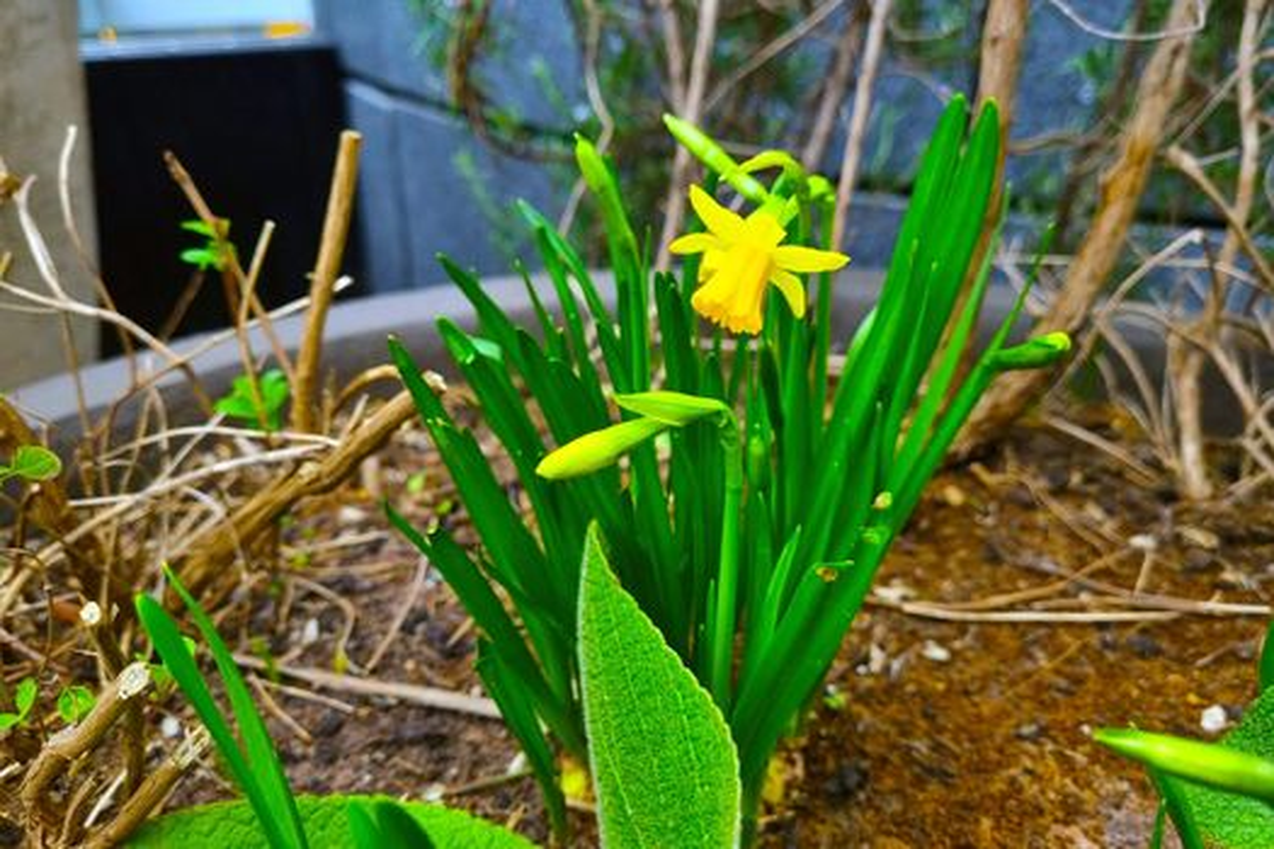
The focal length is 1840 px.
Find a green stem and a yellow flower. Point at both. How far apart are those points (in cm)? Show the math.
Green stem: at (726, 566), depth: about 60.4 cm
Yellow flower: at (746, 263), depth: about 57.0 cm
Gap in the image plane: about 9.7 cm
Depth gap = 60.4 - 57.0 = 3.4 cm
Straight-line distance = sqrt(gap in the image plane^2 + depth gap^2) = sqrt(9.7^2 + 3.4^2) = 10.3 cm
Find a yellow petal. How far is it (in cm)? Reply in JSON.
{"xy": [806, 258], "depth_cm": 57.7}
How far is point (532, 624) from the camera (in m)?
0.66
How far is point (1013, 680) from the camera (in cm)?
78.1
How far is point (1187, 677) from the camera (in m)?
0.78
